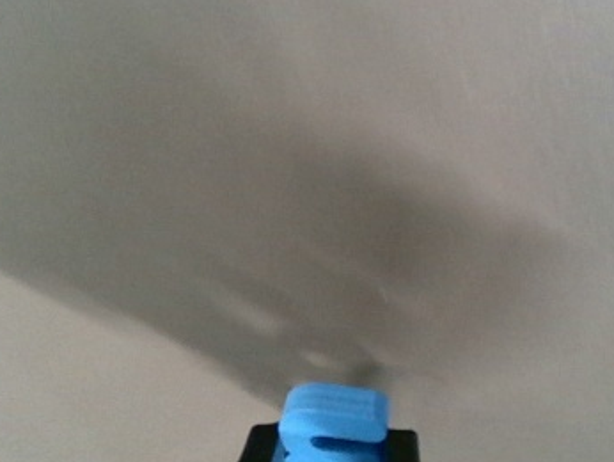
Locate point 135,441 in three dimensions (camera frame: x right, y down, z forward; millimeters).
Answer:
(-52, 65, 217)

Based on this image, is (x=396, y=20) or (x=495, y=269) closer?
(x=396, y=20)

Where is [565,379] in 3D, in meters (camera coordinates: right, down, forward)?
(0.059, 0.034, 0.152)

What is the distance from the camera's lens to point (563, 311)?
14.1 cm

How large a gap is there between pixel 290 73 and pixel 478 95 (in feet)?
0.112

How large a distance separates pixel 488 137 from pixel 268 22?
4.4cm

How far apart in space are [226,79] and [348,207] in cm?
3.5

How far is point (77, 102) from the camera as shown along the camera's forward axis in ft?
0.471

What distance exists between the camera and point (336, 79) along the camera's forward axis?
4.88 inches

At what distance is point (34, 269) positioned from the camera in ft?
0.591

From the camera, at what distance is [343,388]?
0.150 metres

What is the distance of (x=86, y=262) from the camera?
17.3 centimetres

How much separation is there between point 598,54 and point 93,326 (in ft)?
0.463

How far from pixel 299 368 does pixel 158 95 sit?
7.7 centimetres

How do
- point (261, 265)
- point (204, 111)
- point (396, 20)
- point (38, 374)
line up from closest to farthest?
1. point (396, 20)
2. point (204, 111)
3. point (261, 265)
4. point (38, 374)

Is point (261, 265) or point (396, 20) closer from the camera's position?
point (396, 20)

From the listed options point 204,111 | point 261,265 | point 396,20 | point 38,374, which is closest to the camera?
point 396,20

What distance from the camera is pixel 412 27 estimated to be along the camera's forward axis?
0.374ft

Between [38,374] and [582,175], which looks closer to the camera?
[582,175]

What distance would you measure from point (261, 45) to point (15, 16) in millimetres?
49

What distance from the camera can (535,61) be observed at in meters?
0.111

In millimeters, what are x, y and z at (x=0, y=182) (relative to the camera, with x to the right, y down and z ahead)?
(-69, -11, 164)

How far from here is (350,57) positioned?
121 millimetres
